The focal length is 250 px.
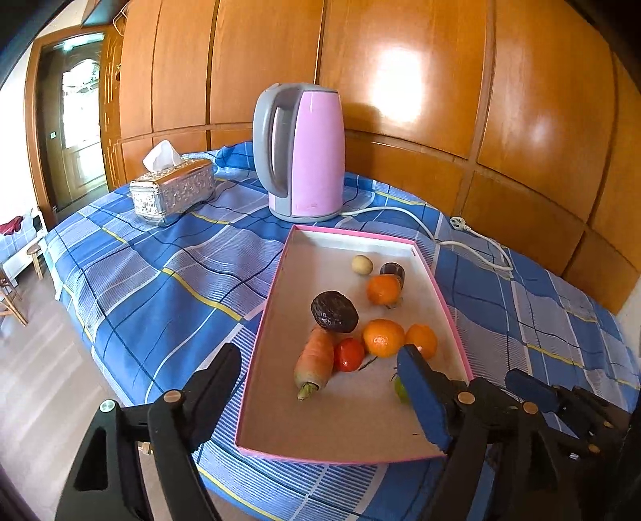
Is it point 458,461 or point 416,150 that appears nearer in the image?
point 458,461

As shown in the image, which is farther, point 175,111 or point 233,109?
point 175,111

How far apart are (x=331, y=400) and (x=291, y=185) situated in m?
0.328

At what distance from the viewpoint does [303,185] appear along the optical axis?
38.6cm

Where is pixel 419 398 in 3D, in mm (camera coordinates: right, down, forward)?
(39, 46, 81)

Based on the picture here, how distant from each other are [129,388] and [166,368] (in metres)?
0.060

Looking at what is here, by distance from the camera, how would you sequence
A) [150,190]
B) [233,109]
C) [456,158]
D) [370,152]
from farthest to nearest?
[233,109] → [370,152] → [456,158] → [150,190]

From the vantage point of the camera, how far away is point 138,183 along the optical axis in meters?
0.370

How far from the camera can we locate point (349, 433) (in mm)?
163

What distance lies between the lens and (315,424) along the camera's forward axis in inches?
6.59

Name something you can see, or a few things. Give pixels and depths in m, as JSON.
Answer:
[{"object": "silver tissue box", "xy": [172, 190], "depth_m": 0.394}, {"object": "pink kettle", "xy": [302, 152], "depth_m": 0.352}, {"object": "red tomato", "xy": [348, 354], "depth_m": 0.200}, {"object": "carrot", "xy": [315, 358], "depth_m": 0.186}, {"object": "dark wrinkled fruit", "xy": [334, 311], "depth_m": 0.207}, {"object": "pink-rimmed tray", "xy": [279, 275], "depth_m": 0.279}]

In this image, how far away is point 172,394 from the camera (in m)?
0.068

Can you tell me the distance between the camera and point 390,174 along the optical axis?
1.734 ft

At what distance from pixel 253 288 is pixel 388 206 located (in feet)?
1.138

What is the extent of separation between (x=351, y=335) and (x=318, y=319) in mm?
49

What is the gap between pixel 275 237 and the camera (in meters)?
0.386

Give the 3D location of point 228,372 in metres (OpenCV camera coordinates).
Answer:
(-0.037, 0.038, 0.091)

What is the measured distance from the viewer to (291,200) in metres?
0.403
